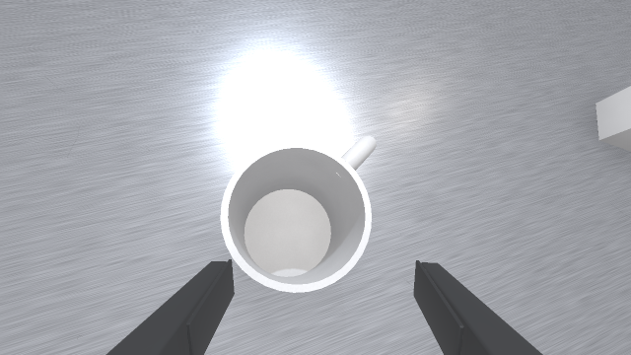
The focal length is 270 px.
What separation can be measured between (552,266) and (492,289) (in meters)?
0.059

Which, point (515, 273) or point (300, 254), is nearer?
point (300, 254)

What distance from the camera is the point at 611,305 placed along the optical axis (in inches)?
8.42

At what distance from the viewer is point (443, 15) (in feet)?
0.929

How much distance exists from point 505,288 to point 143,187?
0.889ft

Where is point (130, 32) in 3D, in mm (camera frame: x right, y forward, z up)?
(-149, 221, 118)

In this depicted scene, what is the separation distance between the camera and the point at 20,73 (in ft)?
0.646

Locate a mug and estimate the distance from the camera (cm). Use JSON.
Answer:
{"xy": [298, 215], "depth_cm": 19.3}

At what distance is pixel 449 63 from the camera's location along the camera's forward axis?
10.40 inches

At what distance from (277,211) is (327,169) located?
0.065m

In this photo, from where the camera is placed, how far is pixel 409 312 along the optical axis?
0.189 metres

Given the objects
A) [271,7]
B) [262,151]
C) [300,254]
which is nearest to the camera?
[262,151]

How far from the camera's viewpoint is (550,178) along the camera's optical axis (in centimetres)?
24.1

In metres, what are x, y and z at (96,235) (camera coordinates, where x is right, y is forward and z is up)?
(-0.139, 0.173, -0.037)

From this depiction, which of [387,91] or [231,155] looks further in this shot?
[387,91]

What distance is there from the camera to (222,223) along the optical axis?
112 millimetres

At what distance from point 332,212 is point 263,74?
0.131m

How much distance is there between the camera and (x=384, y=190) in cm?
21.3
